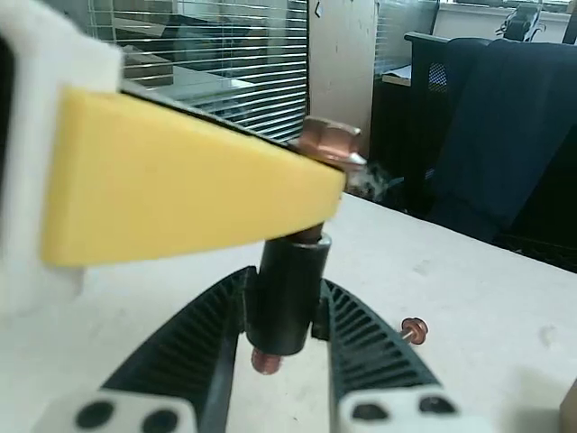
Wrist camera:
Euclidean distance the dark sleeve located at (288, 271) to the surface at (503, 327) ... 11 inches
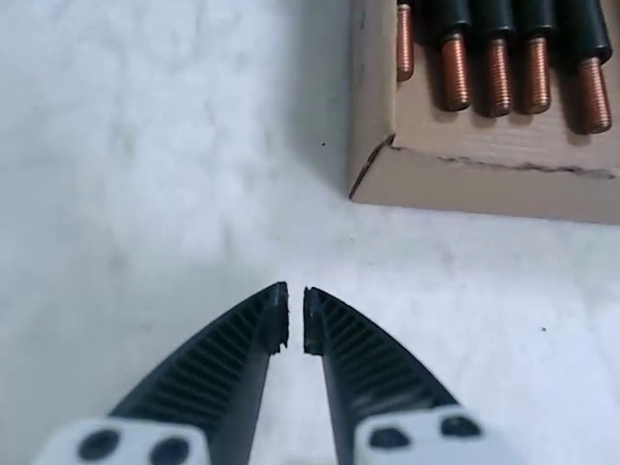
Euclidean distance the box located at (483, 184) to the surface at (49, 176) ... 6 inches
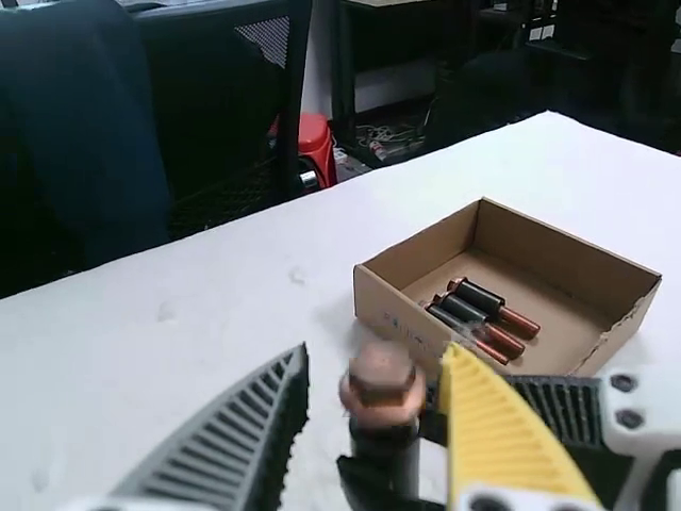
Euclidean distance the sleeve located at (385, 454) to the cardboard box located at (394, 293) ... 10 inches
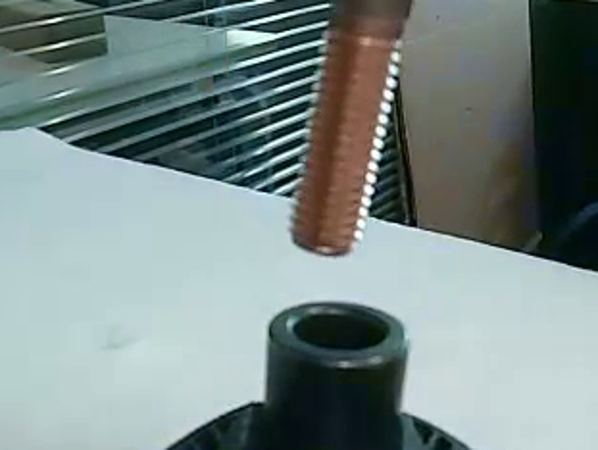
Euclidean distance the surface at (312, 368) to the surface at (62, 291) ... 17 inches
